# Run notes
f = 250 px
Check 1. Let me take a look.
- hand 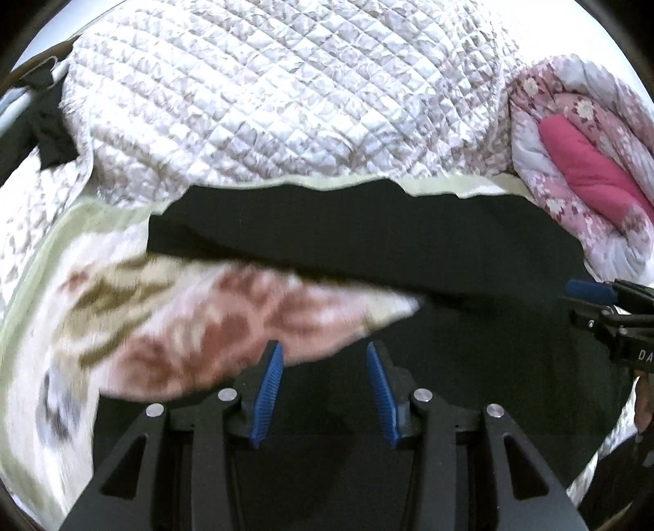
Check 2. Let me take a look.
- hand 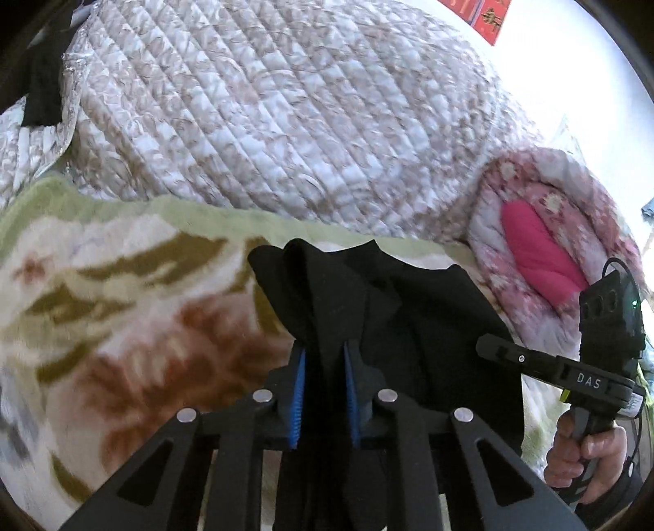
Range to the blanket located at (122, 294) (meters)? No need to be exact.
~0.19 meters.

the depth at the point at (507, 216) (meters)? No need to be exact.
~0.44 meters.

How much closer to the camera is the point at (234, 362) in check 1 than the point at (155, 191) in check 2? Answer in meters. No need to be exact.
0.13 meters.

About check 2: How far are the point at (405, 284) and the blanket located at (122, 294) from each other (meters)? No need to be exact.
~0.26 meters.

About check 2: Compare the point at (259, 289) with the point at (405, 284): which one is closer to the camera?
The point at (405, 284).

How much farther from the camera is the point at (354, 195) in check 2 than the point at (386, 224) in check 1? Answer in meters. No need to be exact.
0.16 meters.

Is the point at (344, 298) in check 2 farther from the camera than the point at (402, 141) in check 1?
No.

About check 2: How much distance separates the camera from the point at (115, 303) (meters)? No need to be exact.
~0.18 meters.

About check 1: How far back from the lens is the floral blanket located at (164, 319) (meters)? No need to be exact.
~0.20 meters.

